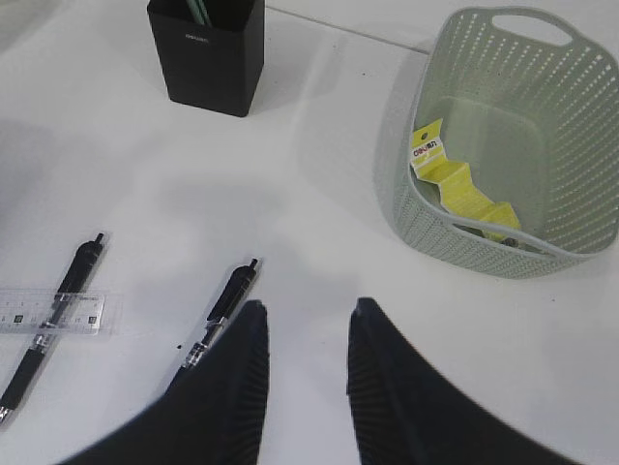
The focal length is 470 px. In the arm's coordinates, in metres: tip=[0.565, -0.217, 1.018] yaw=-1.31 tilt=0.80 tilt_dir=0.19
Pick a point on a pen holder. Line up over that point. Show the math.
Pen holder: at (211, 65)
Spot straight below the gripper: (278, 368)
Error right in the picture ≈ -0.058 m
Error up in the picture ≈ 0.232 m
Picture right, in the arm's axes = (cos(yaw), sin(yaw)) = (cos(-1.31), sin(-1.31)) = (0.258, -0.966)
Picture up, in the arm's axes = (-sin(yaw), cos(yaw)) = (0.966, 0.258)
Move = error right × picture right + error up × picture up = -0.058 × (0.258, -0.966) + 0.232 × (0.966, 0.258) = (0.209, 0.116) m
New position = tip + move = (0.565, -0.217) + (0.209, 0.116) = (0.774, -0.101) m
Length of the move = √(0.209² + 0.116²) = 0.239 m
Lined up before moving (within 0.02 m)? 0.239 ≥ 0.02, so no
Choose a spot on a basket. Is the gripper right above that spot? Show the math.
Basket: at (527, 107)
Spot straight below the gripper: (278, 368)
Error right in the picture ≈ 0.235 m
Error up in the picture ≈ 0.236 m
Picture right, in the arm's axes = (cos(yaw), sin(yaw)) = (cos(-1.31), sin(-1.31)) = (0.258, -0.966)
Picture up, in the arm's axes = (-sin(yaw), cos(yaw)) = (0.966, 0.258)
Move = error right × picture right + error up × picture up = 0.235 × (0.258, -0.966) + 0.236 × (0.966, 0.258) = (0.289, -0.166) m
New position = tip + move = (0.565, -0.217) + (0.289, -0.166) = (0.854, -0.383) m
Length of the move = √(0.289² + (-0.166)²) = 0.333 m
Lined up (within 0.02 m)? 0.333 ≥ 0.02, so no
